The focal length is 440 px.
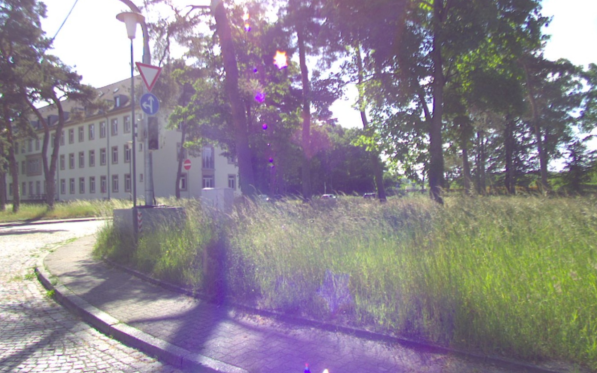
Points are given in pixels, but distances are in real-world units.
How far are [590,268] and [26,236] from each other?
18.8 metres

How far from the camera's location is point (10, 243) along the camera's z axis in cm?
1503

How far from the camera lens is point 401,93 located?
19048 mm

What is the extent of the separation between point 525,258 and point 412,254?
110 centimetres

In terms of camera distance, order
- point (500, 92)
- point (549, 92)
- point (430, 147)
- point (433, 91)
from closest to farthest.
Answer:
point (500, 92) < point (433, 91) < point (430, 147) < point (549, 92)

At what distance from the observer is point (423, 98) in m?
20.0

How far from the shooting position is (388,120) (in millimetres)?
19759

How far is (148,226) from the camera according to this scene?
10.4m

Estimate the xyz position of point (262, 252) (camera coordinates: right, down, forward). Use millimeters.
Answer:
(-562, 987, 6787)

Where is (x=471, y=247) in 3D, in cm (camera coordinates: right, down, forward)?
(167, 58, 443)

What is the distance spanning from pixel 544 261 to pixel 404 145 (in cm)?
1750

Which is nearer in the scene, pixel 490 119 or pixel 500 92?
pixel 500 92

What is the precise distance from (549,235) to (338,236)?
2.49m

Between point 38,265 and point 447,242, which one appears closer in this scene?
point 447,242

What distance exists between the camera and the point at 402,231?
5810 mm

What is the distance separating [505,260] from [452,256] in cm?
54

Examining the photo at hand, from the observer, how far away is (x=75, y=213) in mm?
30440

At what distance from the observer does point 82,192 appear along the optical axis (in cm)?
5997

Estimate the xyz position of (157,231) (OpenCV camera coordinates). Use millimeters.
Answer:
(-3093, 951, 9527)

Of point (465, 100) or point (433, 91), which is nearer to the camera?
point (433, 91)

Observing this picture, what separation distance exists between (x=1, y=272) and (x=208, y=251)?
5.02m

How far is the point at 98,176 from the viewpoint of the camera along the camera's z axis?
57375 mm

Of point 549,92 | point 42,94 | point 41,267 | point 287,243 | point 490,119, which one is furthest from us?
point 490,119
